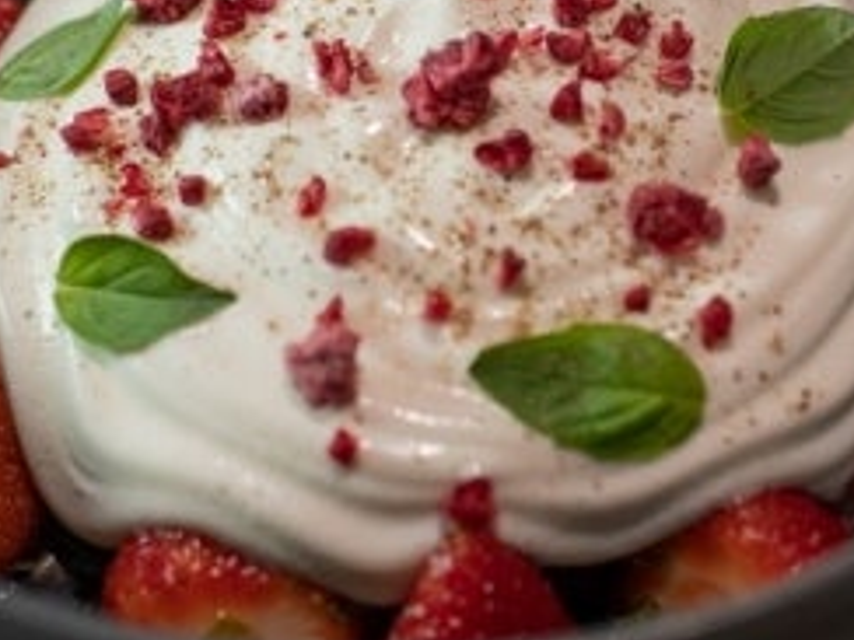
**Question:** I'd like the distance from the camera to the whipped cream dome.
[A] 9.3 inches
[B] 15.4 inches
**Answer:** B

